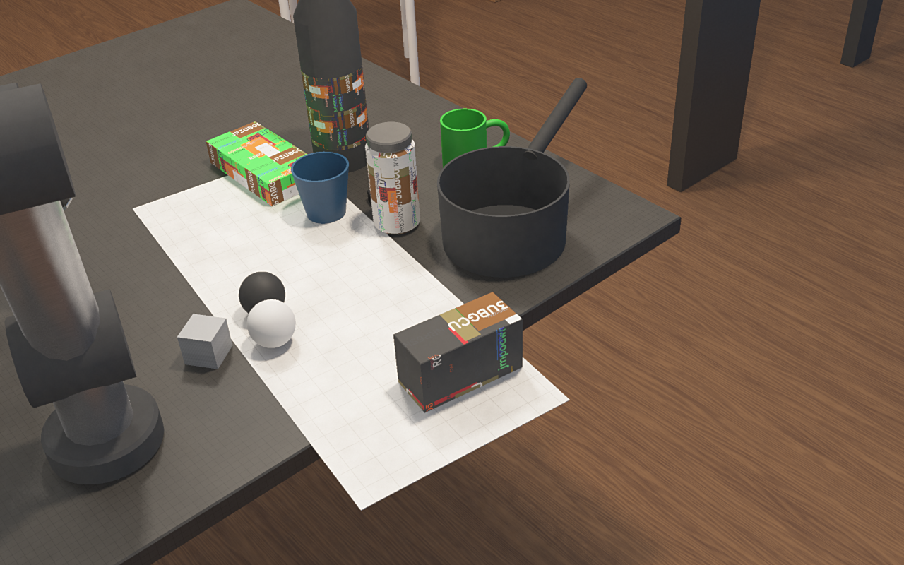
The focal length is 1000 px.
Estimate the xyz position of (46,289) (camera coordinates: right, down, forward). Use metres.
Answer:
(-0.349, 0.006, 0.860)

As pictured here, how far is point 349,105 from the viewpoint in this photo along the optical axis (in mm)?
1429

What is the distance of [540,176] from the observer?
134.7 cm

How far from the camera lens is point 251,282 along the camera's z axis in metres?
1.194

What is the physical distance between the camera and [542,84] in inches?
131.85

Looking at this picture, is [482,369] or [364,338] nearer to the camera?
[482,369]

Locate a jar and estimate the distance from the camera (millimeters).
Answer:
(393, 177), 1294 millimeters

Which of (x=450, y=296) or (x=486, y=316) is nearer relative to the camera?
(x=486, y=316)

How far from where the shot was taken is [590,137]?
3.055 m

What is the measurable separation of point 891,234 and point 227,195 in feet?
6.099

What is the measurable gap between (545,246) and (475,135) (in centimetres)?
25.0

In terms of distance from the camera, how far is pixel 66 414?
998 millimetres

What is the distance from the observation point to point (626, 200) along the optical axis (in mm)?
1398

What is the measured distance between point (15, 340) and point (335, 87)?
62.4 cm

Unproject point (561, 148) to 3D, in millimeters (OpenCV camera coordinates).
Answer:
(329, -404, 3009)

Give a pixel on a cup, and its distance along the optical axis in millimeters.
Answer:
[322, 193], 1344 millimeters

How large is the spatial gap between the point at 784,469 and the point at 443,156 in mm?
1014

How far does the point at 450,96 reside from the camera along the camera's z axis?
330.9 centimetres

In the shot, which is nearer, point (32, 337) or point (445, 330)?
point (32, 337)
